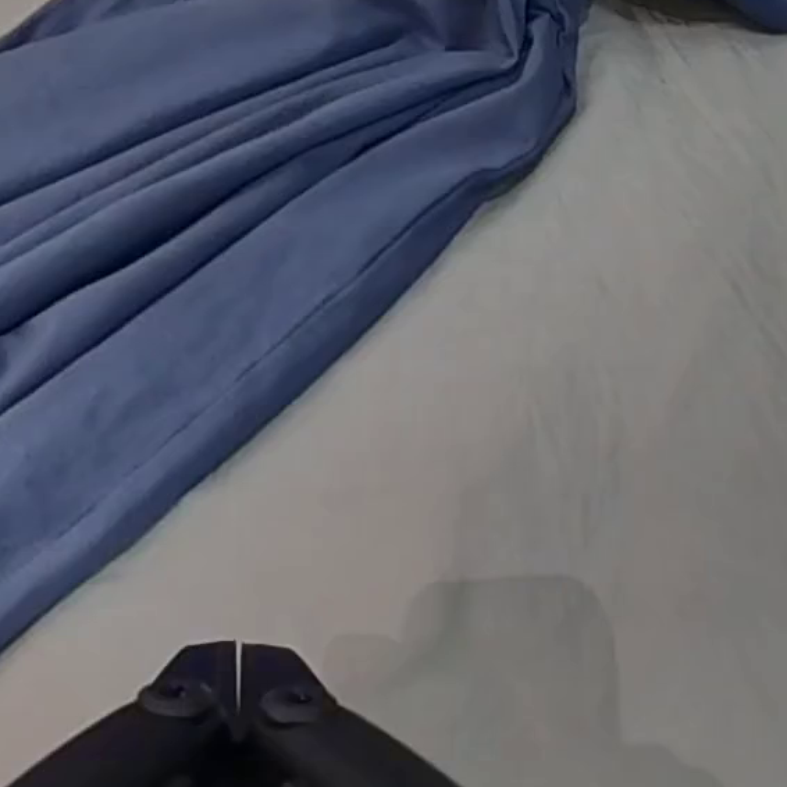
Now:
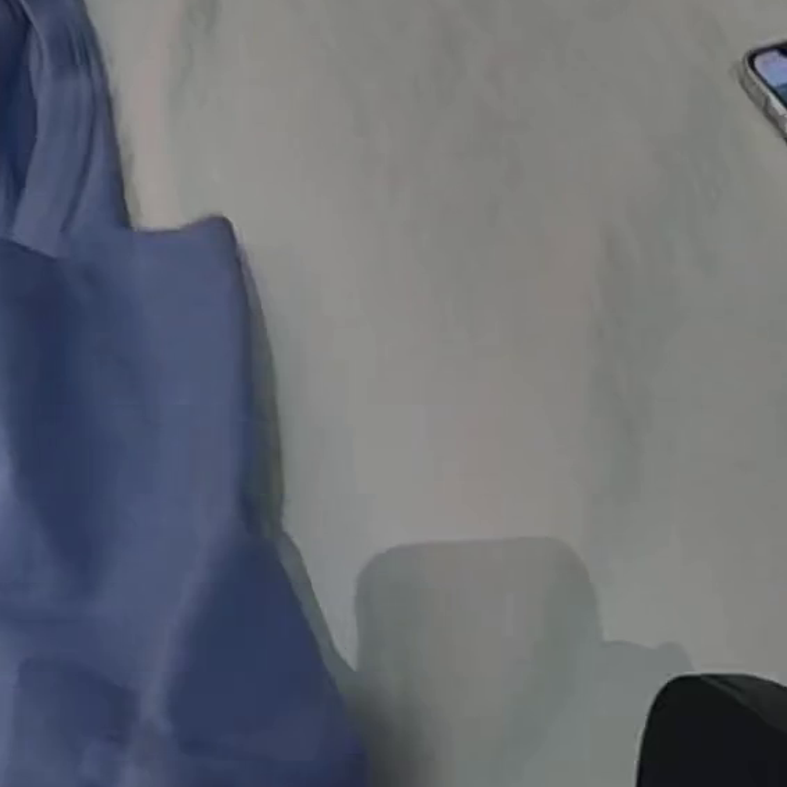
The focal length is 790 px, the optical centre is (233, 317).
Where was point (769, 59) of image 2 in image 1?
out of view
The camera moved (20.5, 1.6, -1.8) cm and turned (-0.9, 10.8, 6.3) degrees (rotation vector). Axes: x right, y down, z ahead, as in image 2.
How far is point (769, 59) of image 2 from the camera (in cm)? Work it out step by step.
Match in image 1: out of view, so can't triangulate
Estimated depth ≈ 23.3 cm
